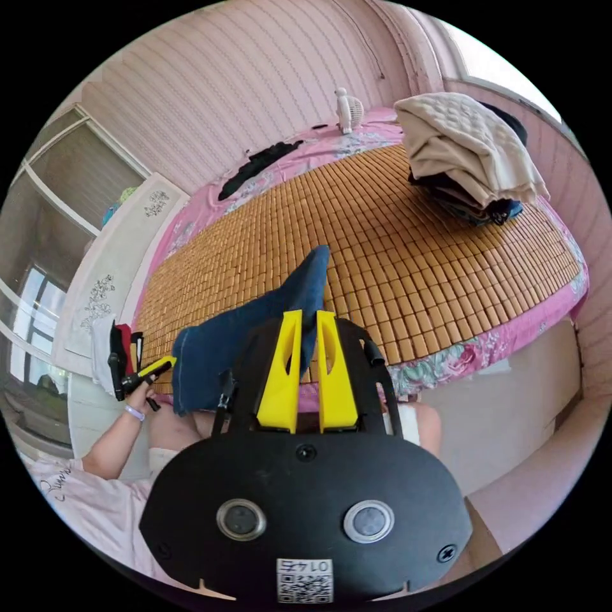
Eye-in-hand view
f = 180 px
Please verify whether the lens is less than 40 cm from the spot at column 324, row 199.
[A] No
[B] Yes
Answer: A
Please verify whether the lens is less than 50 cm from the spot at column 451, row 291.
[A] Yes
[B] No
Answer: A
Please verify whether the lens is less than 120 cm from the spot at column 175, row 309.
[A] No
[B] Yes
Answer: B
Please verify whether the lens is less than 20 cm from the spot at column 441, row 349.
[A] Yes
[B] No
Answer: B
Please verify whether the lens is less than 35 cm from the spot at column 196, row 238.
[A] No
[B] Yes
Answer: A
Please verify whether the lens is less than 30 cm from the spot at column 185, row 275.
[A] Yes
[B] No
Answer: B
